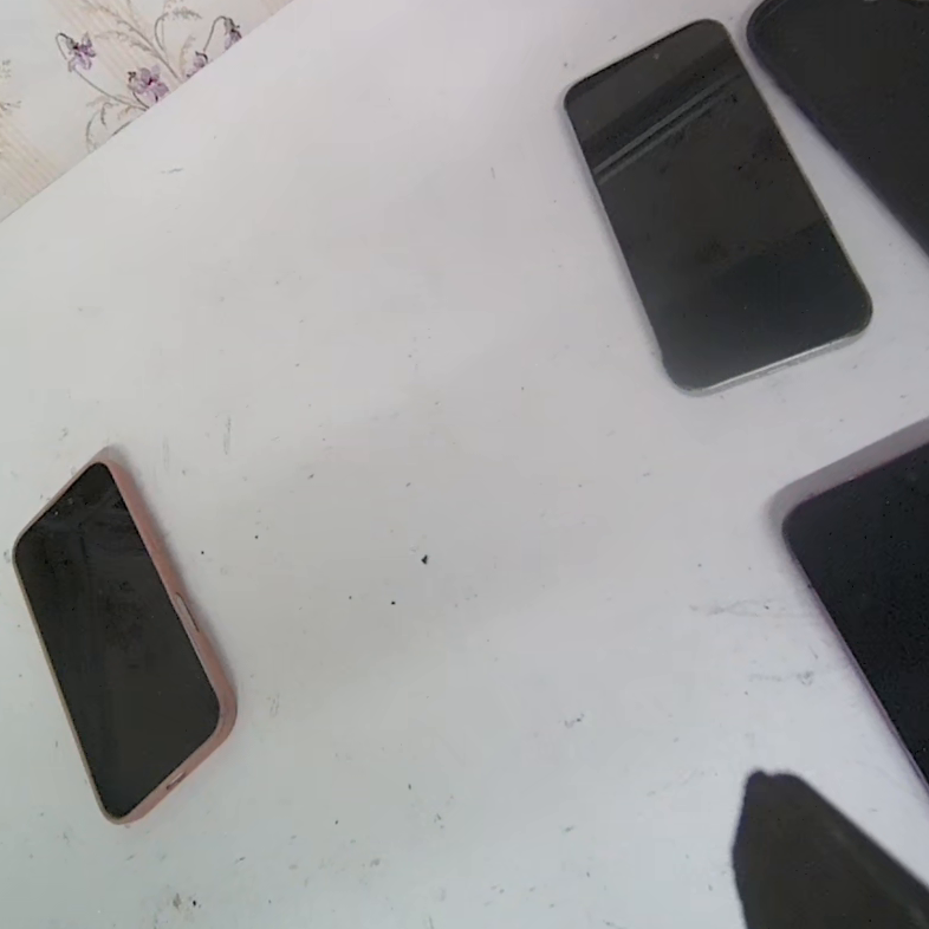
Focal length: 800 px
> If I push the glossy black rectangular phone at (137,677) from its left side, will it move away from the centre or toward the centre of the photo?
toward the centre
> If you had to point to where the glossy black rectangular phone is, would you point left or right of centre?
left
